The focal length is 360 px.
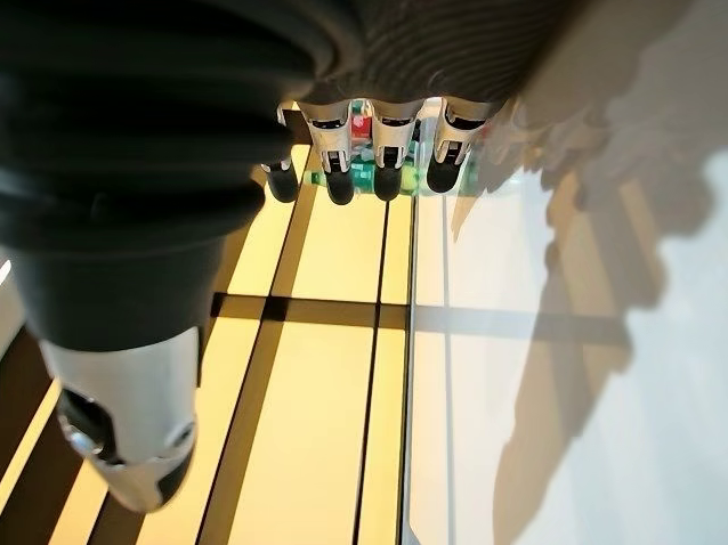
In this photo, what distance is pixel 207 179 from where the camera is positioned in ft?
0.207

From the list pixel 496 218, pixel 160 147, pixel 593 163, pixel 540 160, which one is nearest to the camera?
pixel 160 147

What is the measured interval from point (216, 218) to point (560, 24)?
3.48 inches

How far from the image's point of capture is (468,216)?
0.206m

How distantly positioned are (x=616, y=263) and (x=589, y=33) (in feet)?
0.183

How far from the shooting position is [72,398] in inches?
2.73

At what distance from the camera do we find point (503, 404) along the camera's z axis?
132 mm

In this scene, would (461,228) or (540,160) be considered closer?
(540,160)

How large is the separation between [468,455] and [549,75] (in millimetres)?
162

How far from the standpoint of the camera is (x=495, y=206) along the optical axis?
0.157 m

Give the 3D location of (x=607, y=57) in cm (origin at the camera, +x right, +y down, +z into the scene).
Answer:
(5.2, -4.6, 8.1)

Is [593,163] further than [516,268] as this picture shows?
No

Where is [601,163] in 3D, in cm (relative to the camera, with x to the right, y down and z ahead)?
(5.1, -2.3, 8.2)

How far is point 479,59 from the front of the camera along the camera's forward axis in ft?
0.310

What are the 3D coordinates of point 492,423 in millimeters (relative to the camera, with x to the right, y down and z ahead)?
(51, 60, 144)

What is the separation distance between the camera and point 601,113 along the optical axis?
8.2 centimetres

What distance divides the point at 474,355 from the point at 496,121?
10.2cm

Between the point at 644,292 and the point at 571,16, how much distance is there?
68 mm

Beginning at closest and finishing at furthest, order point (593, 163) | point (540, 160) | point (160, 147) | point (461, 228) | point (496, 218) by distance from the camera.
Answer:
point (160, 147) → point (593, 163) → point (540, 160) → point (496, 218) → point (461, 228)

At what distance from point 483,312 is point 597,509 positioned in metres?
0.095

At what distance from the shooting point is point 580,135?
3.56 inches

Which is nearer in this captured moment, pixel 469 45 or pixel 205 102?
pixel 205 102

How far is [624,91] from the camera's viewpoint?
0.075m
